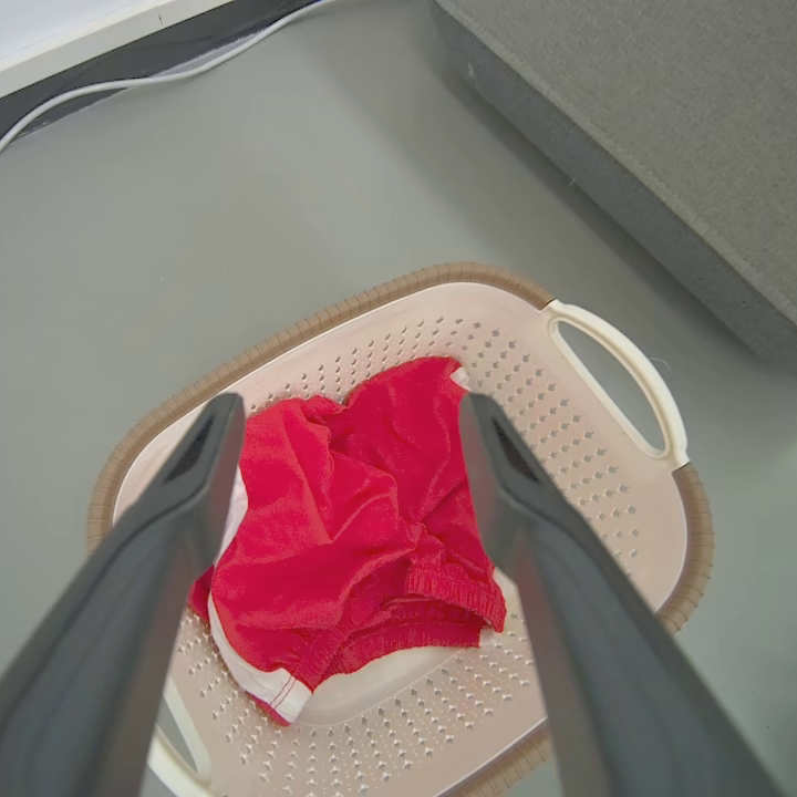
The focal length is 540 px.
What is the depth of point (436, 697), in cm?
28.9
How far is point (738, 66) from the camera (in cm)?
27.5
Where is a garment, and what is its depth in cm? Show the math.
Pixel: (348, 579)
Edges: (298, 400), (378, 657)
Apparent span = √((378 − 298)² + (657 − 400)²) = 269 px
Actual span ≈ 15.0 cm
Depth = focal length × actual span / apparent span = 540 × 15.0 / 269 = 30.1 cm
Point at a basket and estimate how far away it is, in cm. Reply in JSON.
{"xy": [416, 726], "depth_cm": 26.9}
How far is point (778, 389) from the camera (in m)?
0.413
